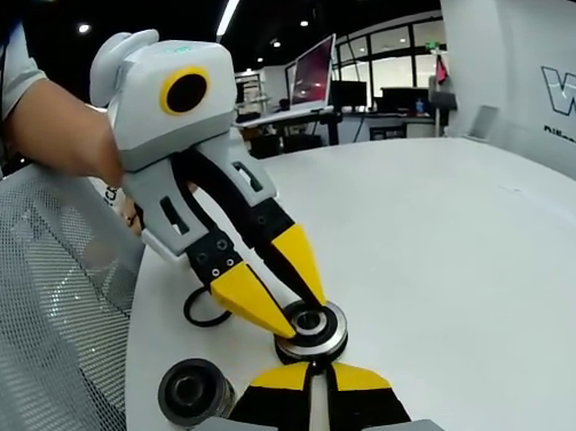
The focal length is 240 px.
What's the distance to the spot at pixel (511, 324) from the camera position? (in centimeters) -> 10.0 cm
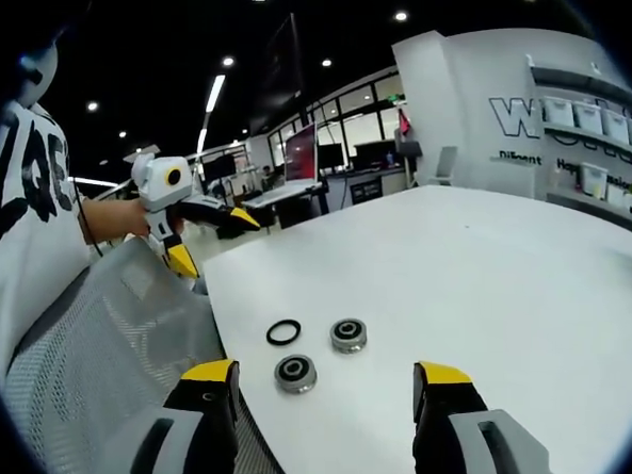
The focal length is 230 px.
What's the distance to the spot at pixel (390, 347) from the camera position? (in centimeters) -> 21.7 cm
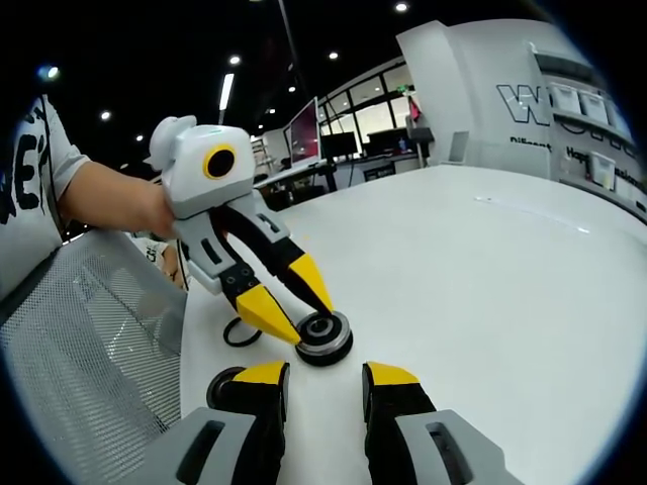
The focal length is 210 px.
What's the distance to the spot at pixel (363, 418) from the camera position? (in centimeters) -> 9.6 cm
